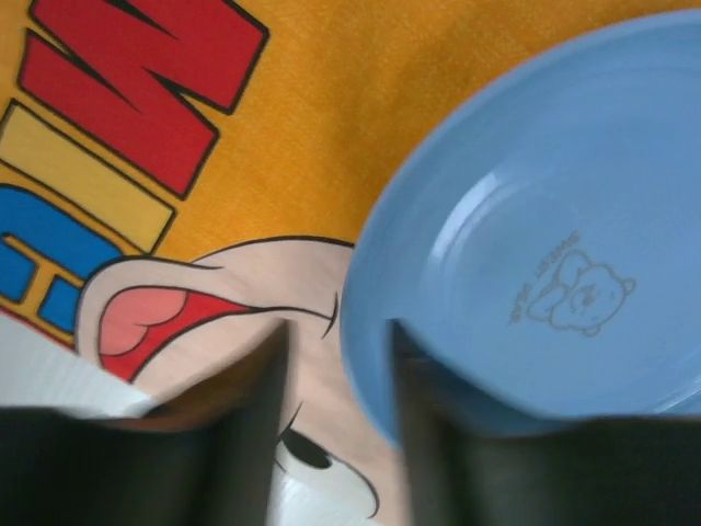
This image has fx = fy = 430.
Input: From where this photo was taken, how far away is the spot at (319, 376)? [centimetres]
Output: 20.6
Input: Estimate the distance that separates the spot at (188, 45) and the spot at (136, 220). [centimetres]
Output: 7.4
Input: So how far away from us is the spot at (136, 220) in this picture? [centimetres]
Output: 18.0
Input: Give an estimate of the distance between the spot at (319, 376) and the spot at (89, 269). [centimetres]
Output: 11.6
